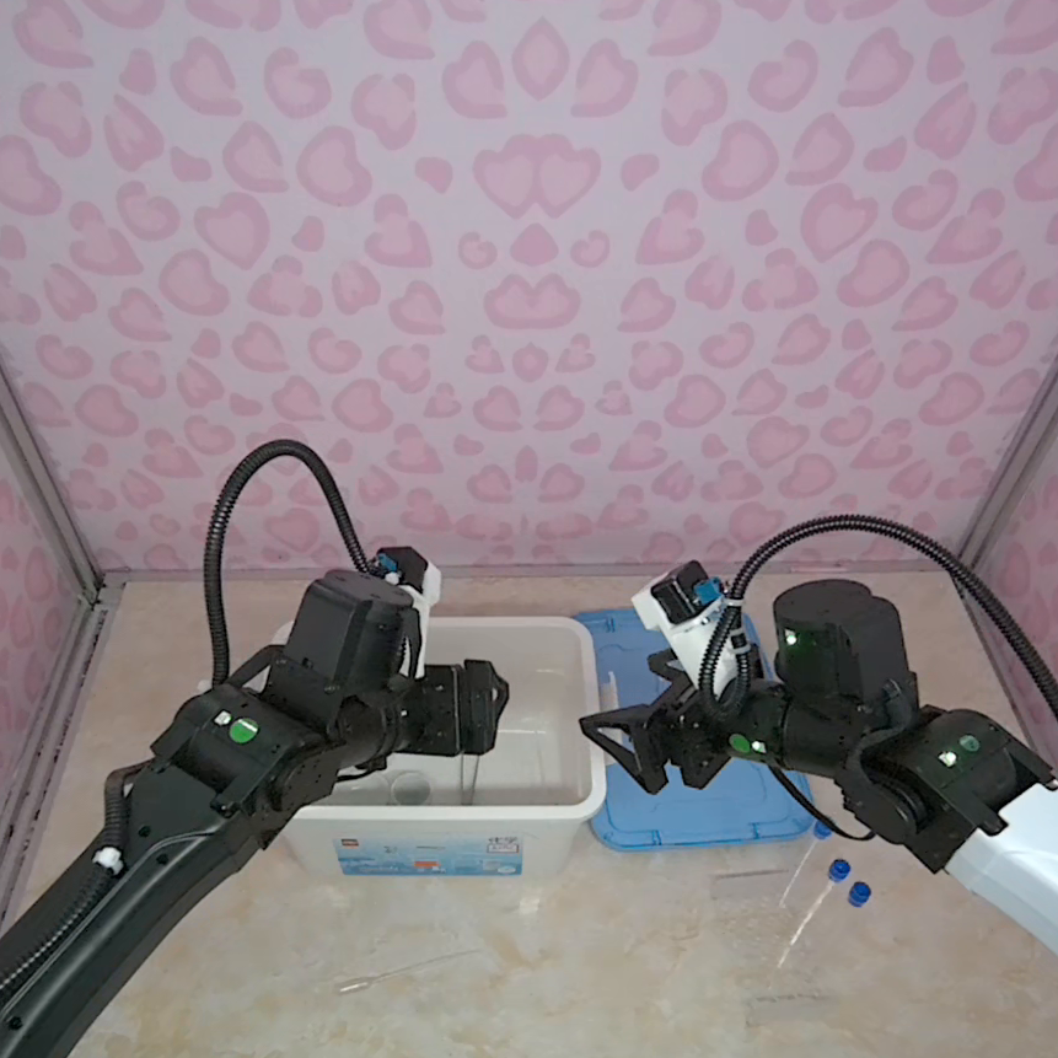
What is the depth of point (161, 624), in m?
1.19
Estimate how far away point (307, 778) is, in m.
0.51
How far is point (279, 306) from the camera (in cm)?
98.3
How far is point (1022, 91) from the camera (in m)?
0.83
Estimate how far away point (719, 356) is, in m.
1.03
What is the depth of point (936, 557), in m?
0.56
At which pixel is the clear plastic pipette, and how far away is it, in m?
(352, 986), 0.880 m
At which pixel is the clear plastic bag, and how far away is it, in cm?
(771, 998), 84.3 cm
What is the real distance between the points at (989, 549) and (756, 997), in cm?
70.5
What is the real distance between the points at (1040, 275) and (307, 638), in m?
0.89
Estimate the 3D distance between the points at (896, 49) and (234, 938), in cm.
102.5
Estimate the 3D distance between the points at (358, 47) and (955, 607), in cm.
96.3
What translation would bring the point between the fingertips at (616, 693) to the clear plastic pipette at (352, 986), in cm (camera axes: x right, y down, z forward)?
-22.9, 28.7, 15.8
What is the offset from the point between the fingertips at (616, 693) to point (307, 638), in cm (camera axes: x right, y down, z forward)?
-20.8, -4.1, -18.4
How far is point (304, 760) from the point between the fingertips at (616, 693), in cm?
30.0
